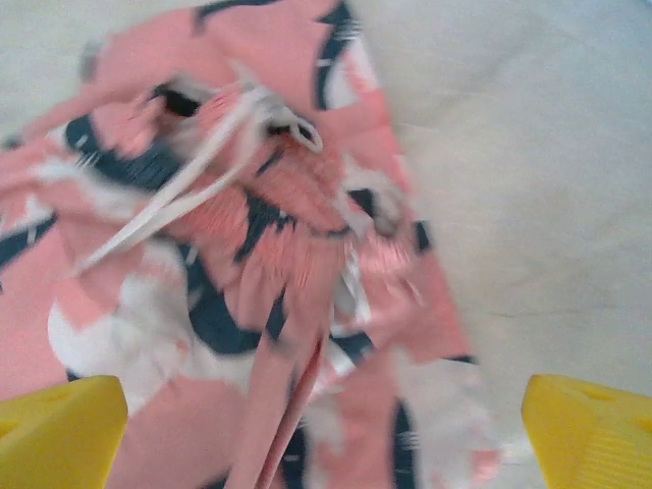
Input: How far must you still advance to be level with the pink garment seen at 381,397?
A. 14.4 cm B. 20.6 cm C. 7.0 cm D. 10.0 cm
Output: D
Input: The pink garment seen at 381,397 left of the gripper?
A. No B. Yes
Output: A
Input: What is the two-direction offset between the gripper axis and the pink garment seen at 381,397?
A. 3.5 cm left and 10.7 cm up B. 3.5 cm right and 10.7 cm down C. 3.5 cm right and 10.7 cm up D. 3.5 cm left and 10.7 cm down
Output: B
